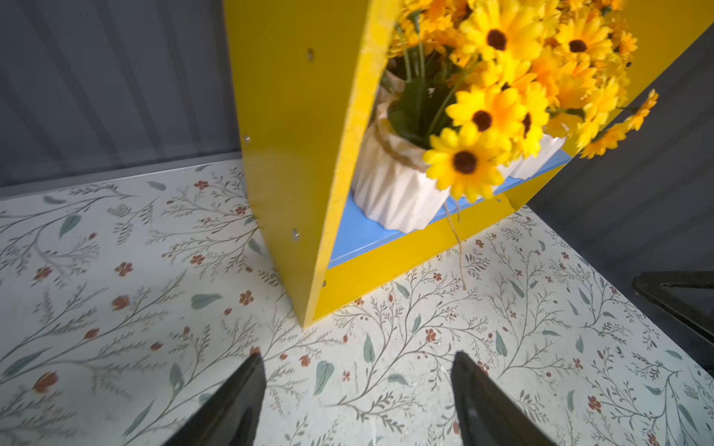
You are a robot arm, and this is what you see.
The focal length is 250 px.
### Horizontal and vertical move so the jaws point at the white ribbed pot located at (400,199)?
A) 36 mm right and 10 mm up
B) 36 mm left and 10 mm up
A)

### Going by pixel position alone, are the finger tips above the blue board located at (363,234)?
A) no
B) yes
A)

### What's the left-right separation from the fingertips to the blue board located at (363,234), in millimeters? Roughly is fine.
6 mm right.

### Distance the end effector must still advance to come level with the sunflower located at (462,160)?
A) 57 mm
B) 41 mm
A)

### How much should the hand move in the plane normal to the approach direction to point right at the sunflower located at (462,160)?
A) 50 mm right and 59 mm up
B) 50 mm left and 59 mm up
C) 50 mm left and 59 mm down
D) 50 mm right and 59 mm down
A)

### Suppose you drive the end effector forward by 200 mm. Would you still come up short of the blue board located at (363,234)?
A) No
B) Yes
A)

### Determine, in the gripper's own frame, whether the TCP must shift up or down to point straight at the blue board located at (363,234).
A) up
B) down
B)

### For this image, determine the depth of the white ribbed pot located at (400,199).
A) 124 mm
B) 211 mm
B)

